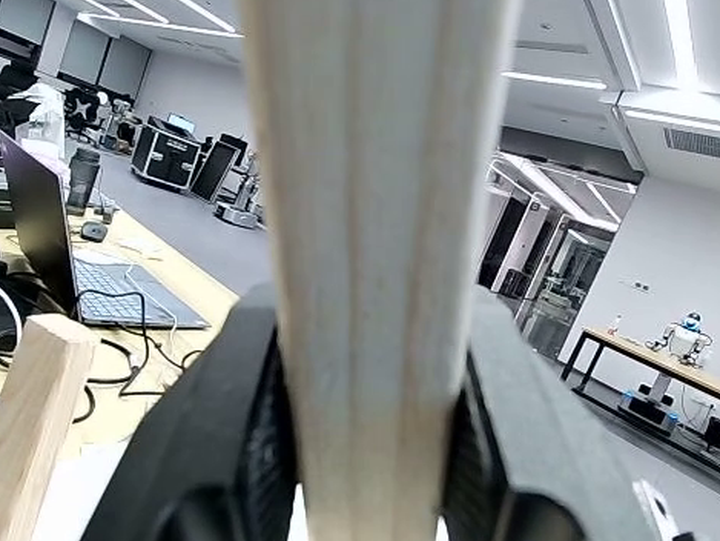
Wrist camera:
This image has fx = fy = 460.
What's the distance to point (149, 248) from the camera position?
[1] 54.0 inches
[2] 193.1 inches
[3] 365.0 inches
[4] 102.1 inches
1
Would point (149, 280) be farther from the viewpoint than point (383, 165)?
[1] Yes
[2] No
1
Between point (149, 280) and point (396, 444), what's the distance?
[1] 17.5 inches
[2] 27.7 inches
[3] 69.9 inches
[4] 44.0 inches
4
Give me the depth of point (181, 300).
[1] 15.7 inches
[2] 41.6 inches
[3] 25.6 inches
2
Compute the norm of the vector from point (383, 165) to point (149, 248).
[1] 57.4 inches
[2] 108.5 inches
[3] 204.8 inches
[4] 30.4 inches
1
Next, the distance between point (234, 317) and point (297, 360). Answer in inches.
0.7 inches
